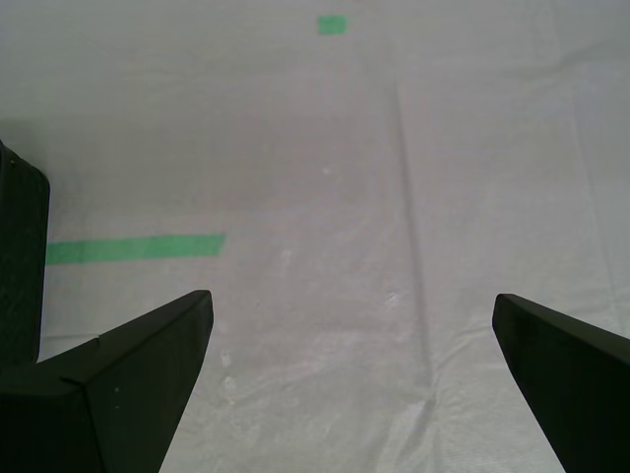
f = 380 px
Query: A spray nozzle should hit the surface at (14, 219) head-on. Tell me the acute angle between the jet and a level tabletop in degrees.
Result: 3°.
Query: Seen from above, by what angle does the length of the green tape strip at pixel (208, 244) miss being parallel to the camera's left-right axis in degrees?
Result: 4°.
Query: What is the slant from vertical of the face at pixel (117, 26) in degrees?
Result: 90°.
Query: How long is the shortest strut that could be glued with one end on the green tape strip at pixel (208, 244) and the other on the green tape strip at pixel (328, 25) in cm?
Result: 21 cm.
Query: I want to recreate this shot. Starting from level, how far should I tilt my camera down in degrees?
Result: 78°.
